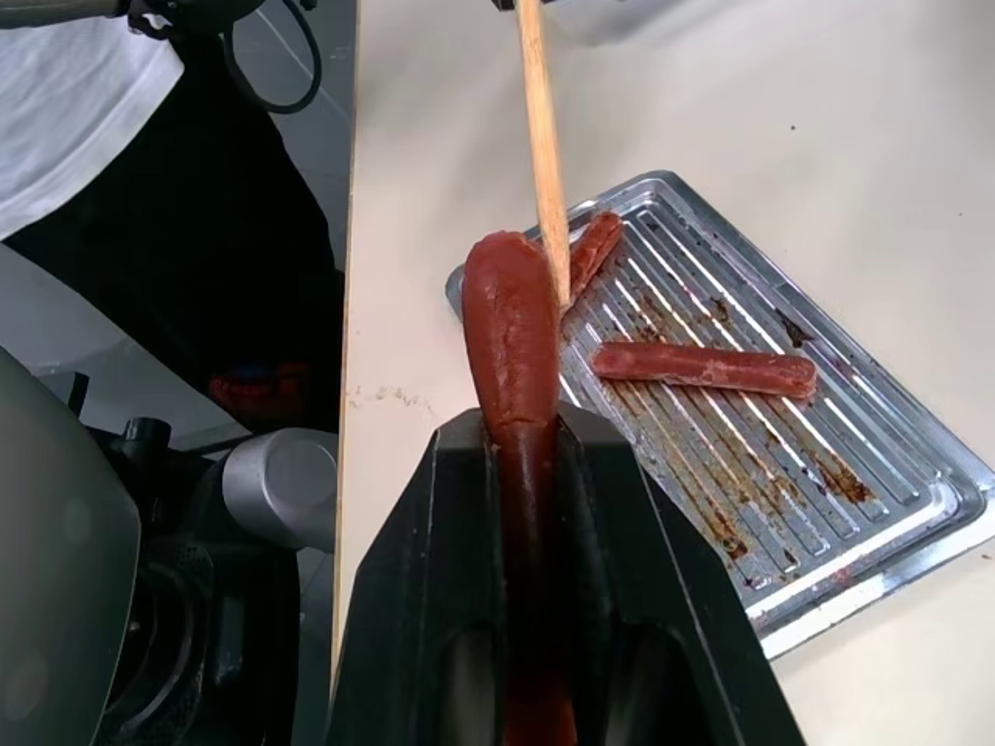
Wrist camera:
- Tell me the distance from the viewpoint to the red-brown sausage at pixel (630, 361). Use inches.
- Somewhere near 10.3 in.
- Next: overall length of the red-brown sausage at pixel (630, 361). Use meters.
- Looks like 0.089 m.
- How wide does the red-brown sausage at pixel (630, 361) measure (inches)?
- Just about 0.6 in.
